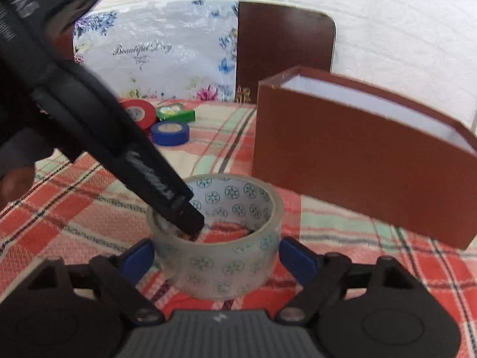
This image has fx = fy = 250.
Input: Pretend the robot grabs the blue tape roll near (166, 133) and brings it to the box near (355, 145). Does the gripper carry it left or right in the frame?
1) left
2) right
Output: 2)
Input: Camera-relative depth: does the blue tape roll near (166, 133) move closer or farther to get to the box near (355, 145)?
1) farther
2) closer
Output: 2)
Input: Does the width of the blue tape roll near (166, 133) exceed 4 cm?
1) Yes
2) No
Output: 1)
